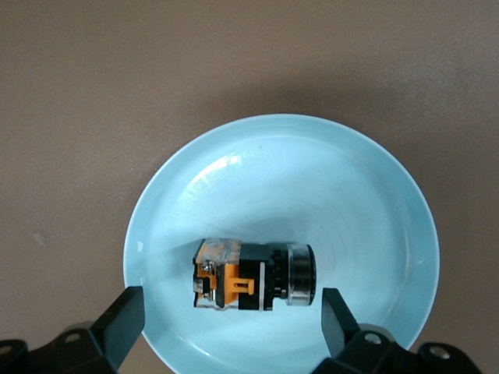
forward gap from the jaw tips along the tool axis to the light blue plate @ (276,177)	1.9 cm.
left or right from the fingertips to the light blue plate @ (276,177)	Right.
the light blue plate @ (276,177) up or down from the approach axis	Up.
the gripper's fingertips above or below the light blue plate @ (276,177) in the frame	Below.
